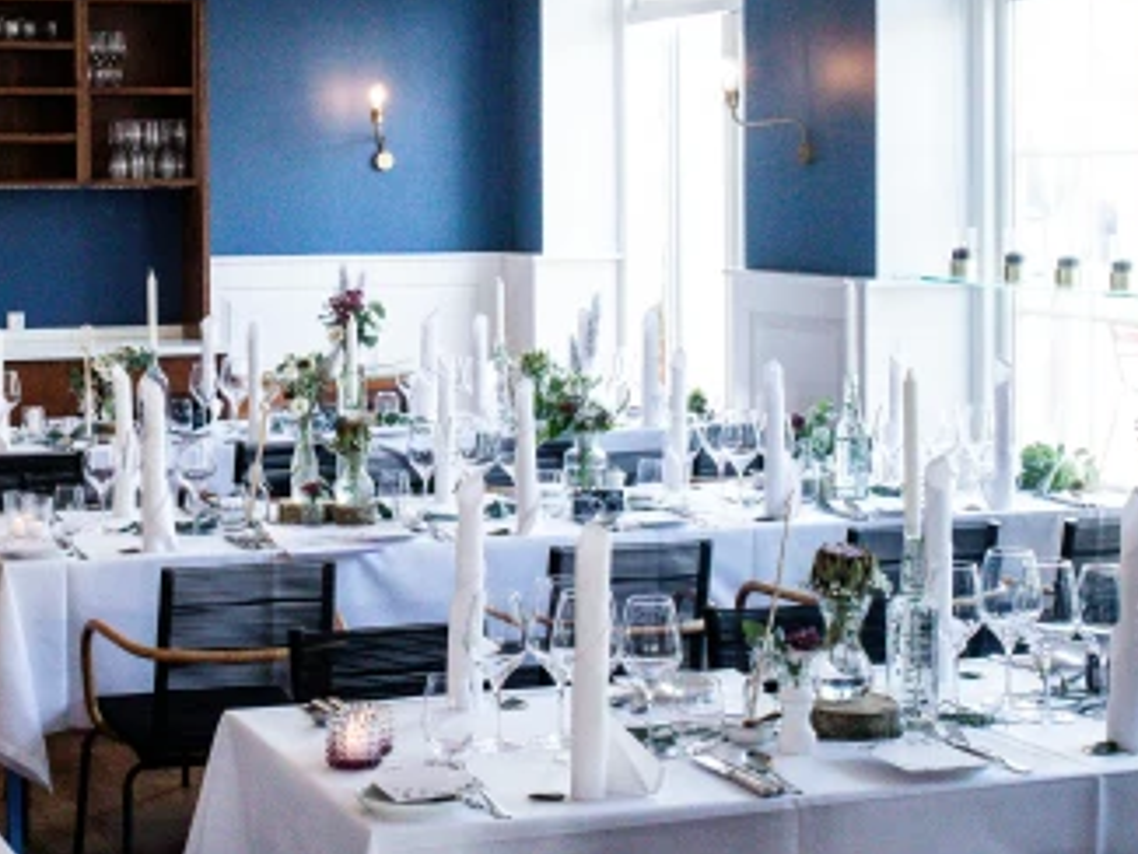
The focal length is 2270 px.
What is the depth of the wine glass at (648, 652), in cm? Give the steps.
Edges: (639, 594), (651, 711)
Real size ≈ 19.4 cm
Size in the image = sqrt((651 - 639)^2 + (711 - 594)^2) = 118 px
Depth = focal length * real size / size in the image = 2270 * 19.4 / 118 = 373.2 cm
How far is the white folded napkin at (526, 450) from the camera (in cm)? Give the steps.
Edges: (523, 371), (525, 531)
Real size ≈ 44.9 cm
Size in the image = sqrt((525 - 523)^2 + (531 - 371)^2) = 160 px
Depth = focal length * real size / size in the image = 2270 * 44.9 / 160 = 637.0 cm
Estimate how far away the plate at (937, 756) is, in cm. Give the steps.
Edges: (873, 751), (986, 767)
Real size ≈ 18.6 cm
Size in the image = sqrt((986 - 873)^2 + (767 - 751)^2) = 114 px
Depth = focal length * real size / size in the image = 2270 * 18.6 / 114 = 370.4 cm
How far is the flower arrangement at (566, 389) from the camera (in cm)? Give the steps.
Edges: (538, 350), (564, 439)
Real size ≈ 27.3 cm
Size in the image = sqrt((564 - 538)^2 + (439 - 350)^2) = 93 px
Depth = focal length * real size / size in the image = 2270 * 27.3 / 93 = 666.4 cm
